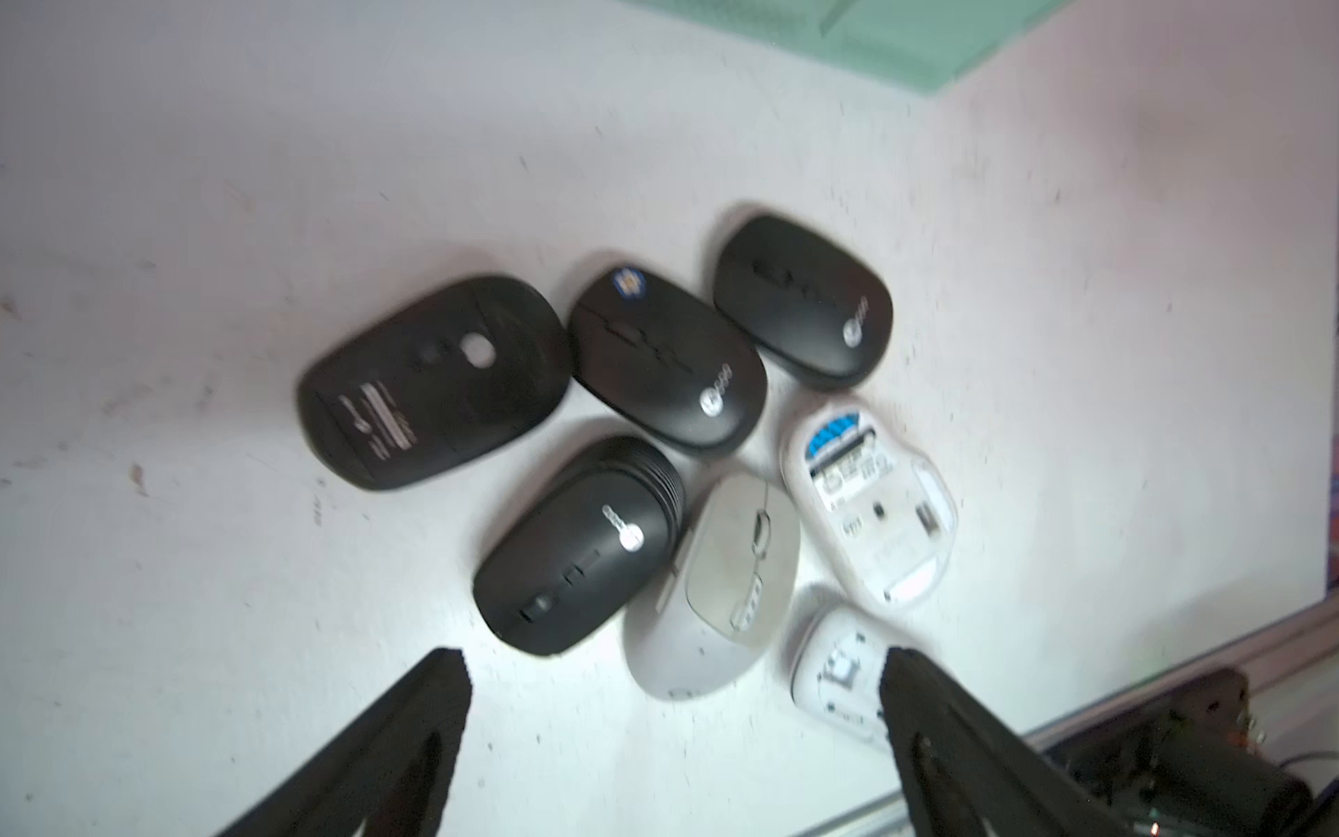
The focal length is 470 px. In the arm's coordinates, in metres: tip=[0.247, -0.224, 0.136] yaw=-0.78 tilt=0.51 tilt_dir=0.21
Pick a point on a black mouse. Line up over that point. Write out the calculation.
Black mouse: at (453, 376)
Going straight down, the gripper lands at: (600, 533)
Offset right in the image ≈ -0.053 m
Offset up in the image ≈ 0.060 m
Image right, in the arm's axes = (cos(yaw), sin(yaw)) = (cos(-0.78), sin(-0.78)) = (0.711, -0.703)
Image up, in the arm's axes = (-sin(yaw), cos(yaw)) = (0.703, 0.711)
Move = offset right * image right + offset up * image up = -0.053 * (0.711, -0.703) + 0.060 * (0.703, 0.711) = (0.004, 0.080) m
New position = tip + move = (0.247, -0.224) + (0.004, 0.080) = (0.251, -0.144) m
Length of the move = sqrt(0.004^2 + 0.080^2) = 0.080 m
Lined up before the move (within 0.02 m)? 0.080 >= 0.02, so no
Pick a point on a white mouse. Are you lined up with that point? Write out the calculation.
White mouse: at (704, 620)
Going straight down, the gripper lands at: (600, 533)
Offset right in the image ≈ 0.042 m
Offset up in the image ≈ -0.035 m
Image right, in the arm's axes = (cos(yaw), sin(yaw)) = (cos(-0.78), sin(-0.78)) = (0.711, -0.703)
Image up, in the arm's axes = (-sin(yaw), cos(yaw)) = (0.703, 0.711)
Move = offset right * image right + offset up * image up = 0.042 * (0.711, -0.703) + (-0.035) * (0.703, 0.711) = (0.005, -0.054) m
New position = tip + move = (0.247, -0.224) + (0.005, -0.054) = (0.252, -0.278) m
Length of the move = sqrt(0.005^2 + (-0.054)^2) = 0.054 m
Lined up (within 0.02 m)? 0.054 >= 0.02, so no
